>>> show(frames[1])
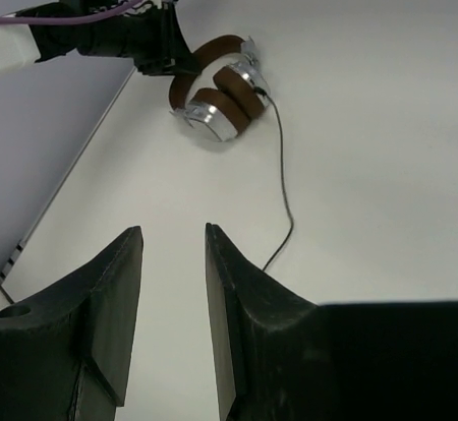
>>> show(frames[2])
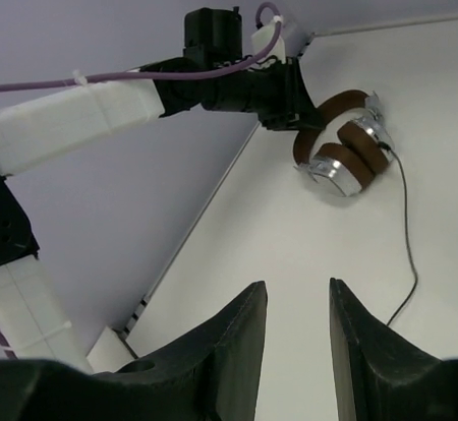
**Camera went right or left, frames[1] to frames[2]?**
Left.

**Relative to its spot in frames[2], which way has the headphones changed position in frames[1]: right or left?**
Left.

